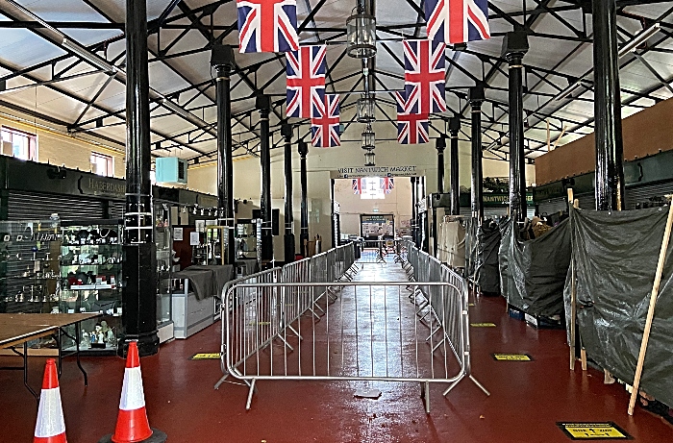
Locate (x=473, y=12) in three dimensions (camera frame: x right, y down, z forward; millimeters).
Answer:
(1781, -2713, 6969)

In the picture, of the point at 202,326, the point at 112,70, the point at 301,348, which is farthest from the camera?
the point at 112,70

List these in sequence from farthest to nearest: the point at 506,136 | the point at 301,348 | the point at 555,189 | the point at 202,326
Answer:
the point at 506,136
the point at 555,189
the point at 202,326
the point at 301,348

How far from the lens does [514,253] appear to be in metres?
9.95

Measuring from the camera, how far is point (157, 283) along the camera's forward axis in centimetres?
824

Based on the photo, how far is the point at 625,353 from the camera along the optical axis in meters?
5.11

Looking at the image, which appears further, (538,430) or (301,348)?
(301,348)

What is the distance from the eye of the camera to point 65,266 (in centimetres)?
817

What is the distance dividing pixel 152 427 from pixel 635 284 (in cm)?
460

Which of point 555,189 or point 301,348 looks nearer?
point 301,348

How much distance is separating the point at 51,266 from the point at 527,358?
7121 mm

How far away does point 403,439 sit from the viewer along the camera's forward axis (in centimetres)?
450

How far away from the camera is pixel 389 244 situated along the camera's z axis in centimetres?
4256

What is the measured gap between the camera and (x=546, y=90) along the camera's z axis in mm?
20625

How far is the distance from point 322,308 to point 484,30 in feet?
23.5

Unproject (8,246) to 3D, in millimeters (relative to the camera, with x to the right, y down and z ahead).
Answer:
(-5107, 389, 8336)

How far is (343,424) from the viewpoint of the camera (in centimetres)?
487

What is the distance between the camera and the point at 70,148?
63.6 feet

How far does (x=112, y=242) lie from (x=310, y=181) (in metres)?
24.1

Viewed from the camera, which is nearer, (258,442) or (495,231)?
(258,442)

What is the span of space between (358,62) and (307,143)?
689 cm

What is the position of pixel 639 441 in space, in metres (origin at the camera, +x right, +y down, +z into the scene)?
(2.46, 1.78, 4.34)

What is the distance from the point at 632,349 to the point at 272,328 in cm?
443
